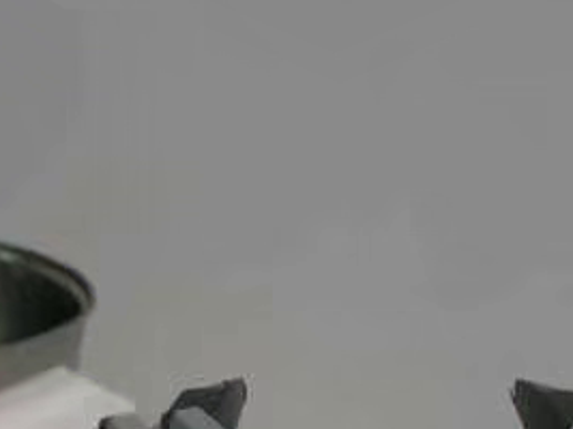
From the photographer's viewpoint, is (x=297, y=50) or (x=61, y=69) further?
(x=61, y=69)

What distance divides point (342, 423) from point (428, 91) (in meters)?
0.273

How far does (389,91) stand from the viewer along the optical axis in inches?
21.63

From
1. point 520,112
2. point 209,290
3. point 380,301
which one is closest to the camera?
point 520,112

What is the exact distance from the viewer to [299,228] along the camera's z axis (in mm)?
584

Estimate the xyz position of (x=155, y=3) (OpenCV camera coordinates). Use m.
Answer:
(-0.111, -0.182, 0.633)

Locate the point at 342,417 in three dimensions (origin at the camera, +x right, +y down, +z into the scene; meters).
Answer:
(0.046, 0.165, 0.573)

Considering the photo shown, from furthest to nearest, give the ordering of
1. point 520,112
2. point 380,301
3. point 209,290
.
point 209,290 > point 380,301 > point 520,112

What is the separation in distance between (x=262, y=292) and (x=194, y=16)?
24.2 cm

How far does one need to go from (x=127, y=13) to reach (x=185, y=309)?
0.265 meters

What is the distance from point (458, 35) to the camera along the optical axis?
52.6 centimetres

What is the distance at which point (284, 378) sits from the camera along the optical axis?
23.35 inches

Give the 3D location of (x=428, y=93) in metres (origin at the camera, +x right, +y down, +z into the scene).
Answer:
(0.109, -0.092, 0.536)

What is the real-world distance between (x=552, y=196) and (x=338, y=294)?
0.603 ft

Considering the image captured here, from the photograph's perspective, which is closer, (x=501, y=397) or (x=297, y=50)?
(x=501, y=397)

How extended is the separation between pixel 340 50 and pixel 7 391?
371mm

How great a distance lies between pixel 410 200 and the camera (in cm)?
54.4

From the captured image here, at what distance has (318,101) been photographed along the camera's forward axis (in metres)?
0.575

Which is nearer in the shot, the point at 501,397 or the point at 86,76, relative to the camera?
the point at 501,397

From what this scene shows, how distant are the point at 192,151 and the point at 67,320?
0.771ft

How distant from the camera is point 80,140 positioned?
668 millimetres

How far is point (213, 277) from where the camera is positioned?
61.7 centimetres

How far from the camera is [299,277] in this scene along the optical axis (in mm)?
584
